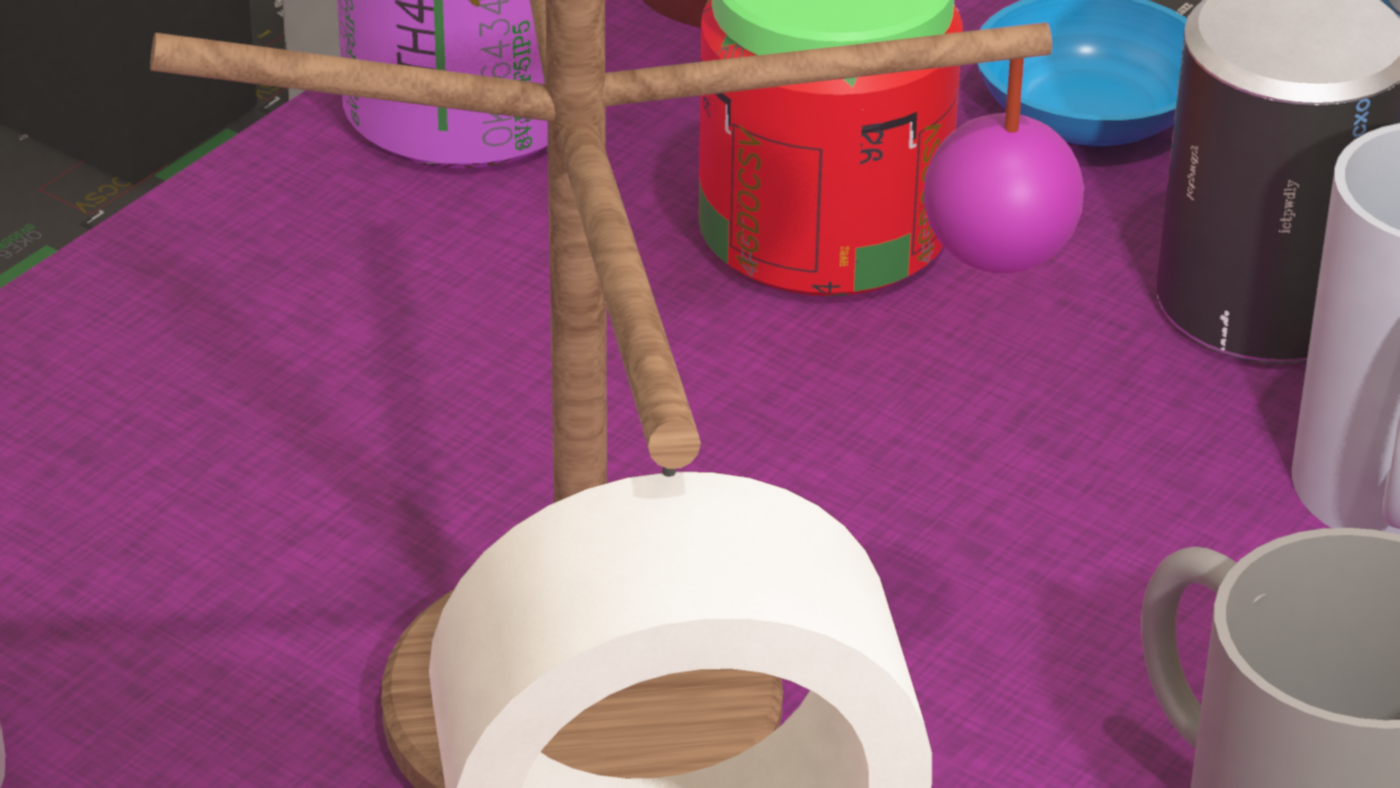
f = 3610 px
The bowl located at (1096, 68): more than 60 centimeters from the lens or not? (Y/N)
Y.
Estimate how far from the lens the mug located at (1301, 644) is. Tell me briefly.
Close to 99.7 centimeters.
distance camera the can located at (1266, 162)
Tell me briefly.
Around 114.8 centimeters.
Which of the two, the spot at pixel (1355, 525) or the ball located at (1003, 194), is further from the camera? Tell me briefly.
The spot at pixel (1355, 525), I'd say.
Range to the spot at pixel (465, 609)? Answer in a sentence.
It's 77.5 centimeters away.
farther from camera: the spot at pixel (325, 146) than the spot at pixel (563, 94)? (Y/N)
Y.
The spot at pixel (834, 396) is how far from the camera? Answer in a sentence.
It's roughly 118.2 centimeters from the lens.
Please tell me the depth of the spot at pixel (1153, 72) as seen from the camera. Answer in a sentence.
The camera is 132.7 centimeters from the spot at pixel (1153, 72).
